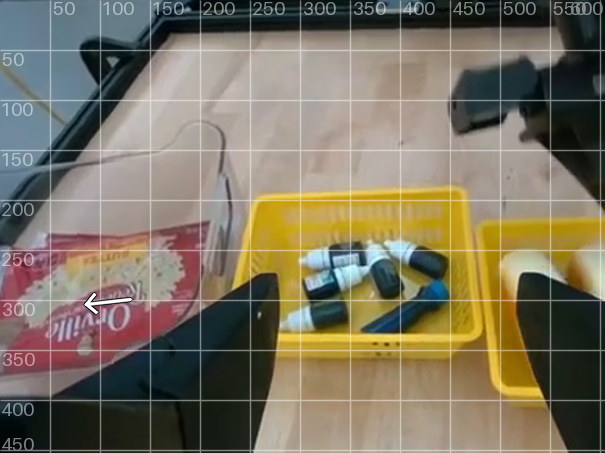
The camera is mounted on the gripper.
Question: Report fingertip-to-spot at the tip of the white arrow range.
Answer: 30.1 centimeters, roughly.

